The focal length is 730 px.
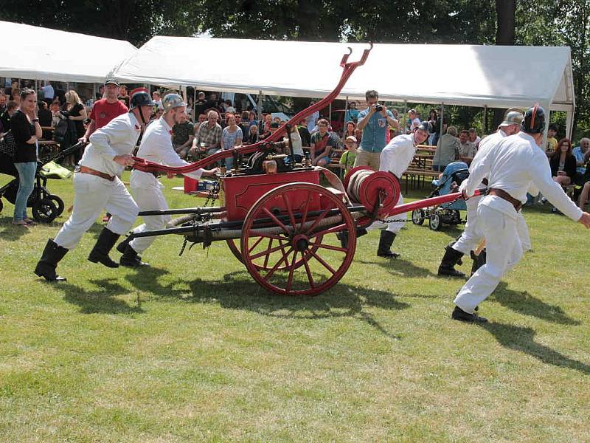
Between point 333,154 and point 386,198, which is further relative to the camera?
point 333,154

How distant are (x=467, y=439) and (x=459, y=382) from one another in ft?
2.96

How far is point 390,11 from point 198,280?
26348mm

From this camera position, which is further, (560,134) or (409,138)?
(560,134)

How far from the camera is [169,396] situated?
4617mm

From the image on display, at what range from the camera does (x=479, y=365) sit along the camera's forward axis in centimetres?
546

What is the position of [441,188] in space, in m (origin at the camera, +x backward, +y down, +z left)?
(-12.31, -0.55, -2.47)

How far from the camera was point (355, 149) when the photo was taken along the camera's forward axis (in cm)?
1323

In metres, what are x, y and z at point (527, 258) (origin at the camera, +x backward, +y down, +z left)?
(-9.85, 0.49, -3.14)

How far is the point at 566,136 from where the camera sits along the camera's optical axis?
18.1 meters

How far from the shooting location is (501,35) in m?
23.8

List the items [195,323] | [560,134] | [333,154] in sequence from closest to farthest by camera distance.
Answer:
[195,323] → [333,154] → [560,134]

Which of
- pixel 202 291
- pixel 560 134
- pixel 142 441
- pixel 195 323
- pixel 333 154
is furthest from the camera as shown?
pixel 560 134

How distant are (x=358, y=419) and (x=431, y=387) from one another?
797 mm

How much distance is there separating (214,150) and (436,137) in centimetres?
721

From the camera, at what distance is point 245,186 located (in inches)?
272

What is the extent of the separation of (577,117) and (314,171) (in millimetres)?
26157

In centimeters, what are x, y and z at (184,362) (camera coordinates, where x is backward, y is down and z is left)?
(-523, 101, 79)

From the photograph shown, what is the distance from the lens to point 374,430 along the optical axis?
4309 mm

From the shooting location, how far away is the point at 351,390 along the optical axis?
4859 millimetres

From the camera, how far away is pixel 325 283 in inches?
281

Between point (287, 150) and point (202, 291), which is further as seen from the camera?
point (287, 150)

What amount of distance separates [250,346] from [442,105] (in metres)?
12.3
